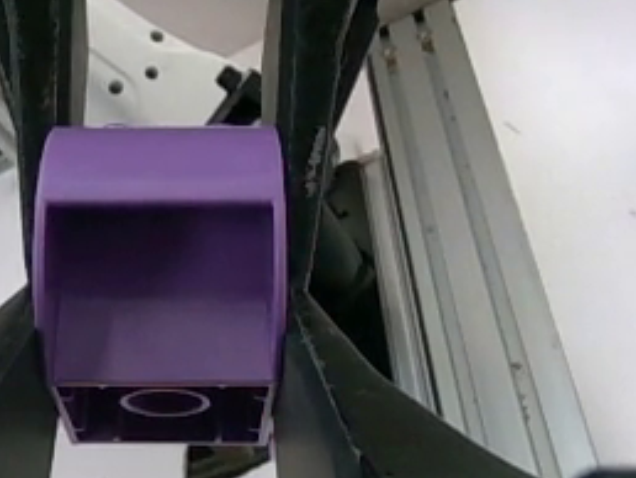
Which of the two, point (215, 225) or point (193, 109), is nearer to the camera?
point (215, 225)

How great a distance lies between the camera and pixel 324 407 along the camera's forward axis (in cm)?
9.7

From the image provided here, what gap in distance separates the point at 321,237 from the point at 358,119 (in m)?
0.168

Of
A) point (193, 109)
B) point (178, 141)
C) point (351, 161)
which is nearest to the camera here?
point (178, 141)

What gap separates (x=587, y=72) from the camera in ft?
1.980

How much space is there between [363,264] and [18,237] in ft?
1.168

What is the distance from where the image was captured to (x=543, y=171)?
569 millimetres

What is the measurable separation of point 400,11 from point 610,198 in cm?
30.2

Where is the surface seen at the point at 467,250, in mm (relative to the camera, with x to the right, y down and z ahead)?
(83, 6, 564)

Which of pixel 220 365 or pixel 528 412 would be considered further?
pixel 528 412

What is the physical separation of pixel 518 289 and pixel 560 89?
0.481 ft

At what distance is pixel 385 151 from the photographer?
2.140 ft

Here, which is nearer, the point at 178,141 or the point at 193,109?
the point at 178,141

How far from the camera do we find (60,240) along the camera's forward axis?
0.126 m

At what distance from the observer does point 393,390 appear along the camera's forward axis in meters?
0.103

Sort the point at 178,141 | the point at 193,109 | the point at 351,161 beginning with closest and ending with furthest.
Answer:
the point at 178,141, the point at 193,109, the point at 351,161

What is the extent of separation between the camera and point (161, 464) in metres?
0.567

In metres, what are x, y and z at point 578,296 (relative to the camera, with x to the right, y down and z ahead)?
(0.129, 0.028, 0.504)

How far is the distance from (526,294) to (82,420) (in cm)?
40.5

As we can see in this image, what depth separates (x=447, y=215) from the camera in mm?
587

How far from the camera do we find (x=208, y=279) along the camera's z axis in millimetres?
128

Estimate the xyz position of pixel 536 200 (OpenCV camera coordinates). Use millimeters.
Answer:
(120, -22, 559)
